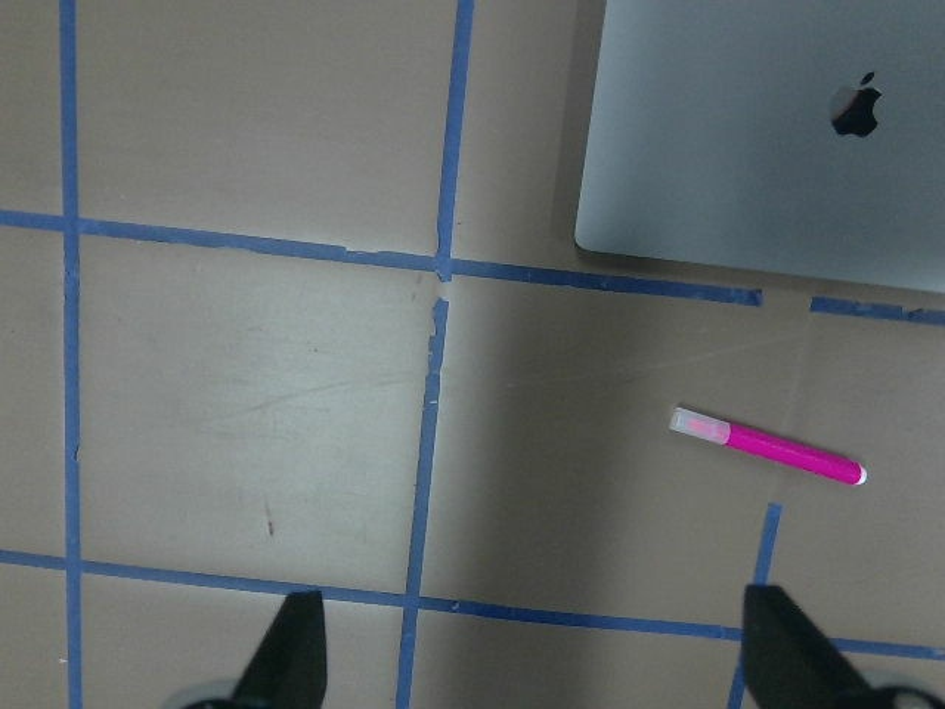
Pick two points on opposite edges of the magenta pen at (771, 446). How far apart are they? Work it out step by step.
Actual size ~ 13.8 cm
Edge pixels: (672, 416), (865, 476)
Size in pixels = sqrt((865 - 672)**2 + (476 - 416)**2) = 202 px
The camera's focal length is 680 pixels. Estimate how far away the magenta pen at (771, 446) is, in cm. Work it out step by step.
Depth = focal length * actual size / size in pixels = 680 * 13.8 / 202 = 46.5 cm
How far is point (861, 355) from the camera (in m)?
0.450
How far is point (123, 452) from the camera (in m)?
0.473
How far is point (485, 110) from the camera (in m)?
0.423
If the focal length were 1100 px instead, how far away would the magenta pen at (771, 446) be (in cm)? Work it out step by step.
Depth = focal length * actual size / size in pixels = 1100 * 13.8 / 202 = 75.1 cm
